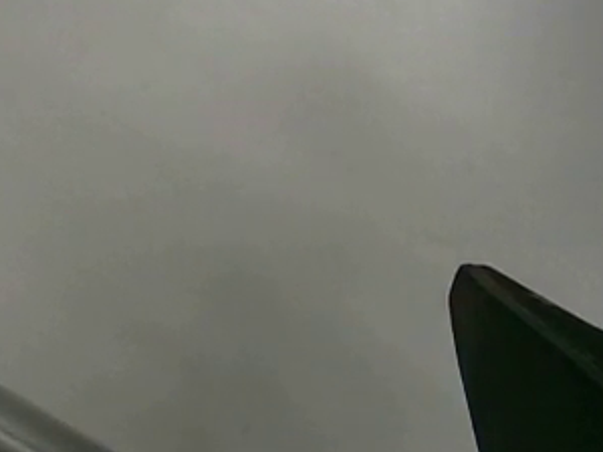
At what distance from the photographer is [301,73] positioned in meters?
0.323

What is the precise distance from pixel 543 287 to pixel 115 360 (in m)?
0.185

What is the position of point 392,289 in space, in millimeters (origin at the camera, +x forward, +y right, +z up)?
(338, 38, -26)

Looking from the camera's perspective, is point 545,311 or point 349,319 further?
point 349,319

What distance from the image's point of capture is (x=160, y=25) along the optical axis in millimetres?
321

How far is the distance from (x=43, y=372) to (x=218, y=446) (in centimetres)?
8.5

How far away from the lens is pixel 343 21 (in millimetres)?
319

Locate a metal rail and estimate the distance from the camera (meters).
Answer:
[37, 428], 0.352 meters

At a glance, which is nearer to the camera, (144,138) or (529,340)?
(529,340)

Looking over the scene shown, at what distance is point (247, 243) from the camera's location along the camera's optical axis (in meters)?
0.336

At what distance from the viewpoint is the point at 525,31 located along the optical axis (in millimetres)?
318

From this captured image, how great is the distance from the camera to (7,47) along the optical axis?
0.324 meters

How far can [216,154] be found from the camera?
32.9 cm

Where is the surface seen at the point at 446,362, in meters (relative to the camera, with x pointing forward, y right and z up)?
(0.342, 0.061, -0.057)

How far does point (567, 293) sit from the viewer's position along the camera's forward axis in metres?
0.336

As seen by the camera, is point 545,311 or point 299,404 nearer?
point 545,311

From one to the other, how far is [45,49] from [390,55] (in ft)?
0.472
